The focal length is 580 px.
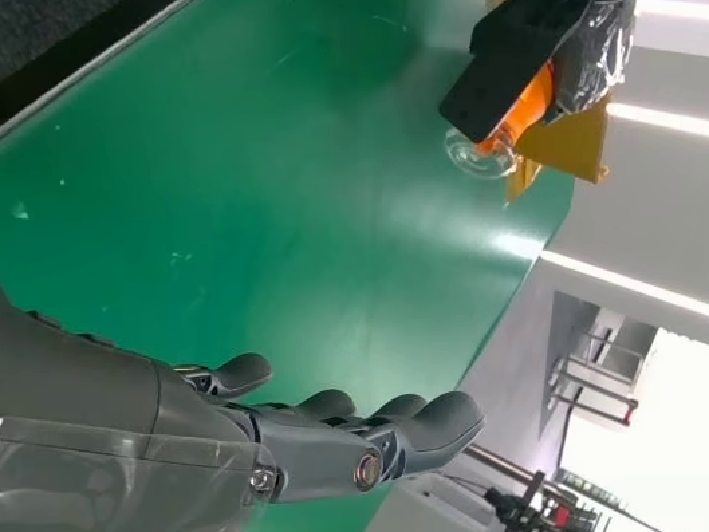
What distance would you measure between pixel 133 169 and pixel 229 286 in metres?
0.122

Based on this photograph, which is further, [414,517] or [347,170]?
[414,517]

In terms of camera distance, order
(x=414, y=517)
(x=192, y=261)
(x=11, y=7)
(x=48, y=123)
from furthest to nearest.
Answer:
1. (x=414, y=517)
2. (x=11, y=7)
3. (x=192, y=261)
4. (x=48, y=123)

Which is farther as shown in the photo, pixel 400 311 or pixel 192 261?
pixel 400 311

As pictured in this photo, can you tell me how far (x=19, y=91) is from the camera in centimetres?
26.4

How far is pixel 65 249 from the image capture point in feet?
0.965

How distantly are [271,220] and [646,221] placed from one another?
1173 millimetres

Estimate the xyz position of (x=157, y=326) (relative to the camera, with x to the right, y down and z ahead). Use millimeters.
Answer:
(-126, 39, 365)

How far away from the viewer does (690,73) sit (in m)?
1.108

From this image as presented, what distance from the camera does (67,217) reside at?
29.1cm

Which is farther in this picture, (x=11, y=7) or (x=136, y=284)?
(x=11, y=7)

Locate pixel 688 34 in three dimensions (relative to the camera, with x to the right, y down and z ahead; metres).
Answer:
(0.629, -0.437, 1.110)

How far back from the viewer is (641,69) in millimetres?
1158

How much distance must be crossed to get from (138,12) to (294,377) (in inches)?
13.00

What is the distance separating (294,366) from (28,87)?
1.058ft

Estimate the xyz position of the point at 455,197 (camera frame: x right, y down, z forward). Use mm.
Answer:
(119, -80, 691)

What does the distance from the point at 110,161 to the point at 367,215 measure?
27.6 centimetres

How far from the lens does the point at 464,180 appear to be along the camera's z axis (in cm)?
69.8

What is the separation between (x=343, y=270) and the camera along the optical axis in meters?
0.536

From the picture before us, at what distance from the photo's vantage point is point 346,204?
50.2 cm

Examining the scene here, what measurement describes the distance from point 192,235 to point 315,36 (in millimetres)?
160

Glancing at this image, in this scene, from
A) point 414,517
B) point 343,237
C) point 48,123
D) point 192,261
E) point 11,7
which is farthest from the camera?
point 414,517

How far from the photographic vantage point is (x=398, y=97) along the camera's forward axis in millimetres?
514
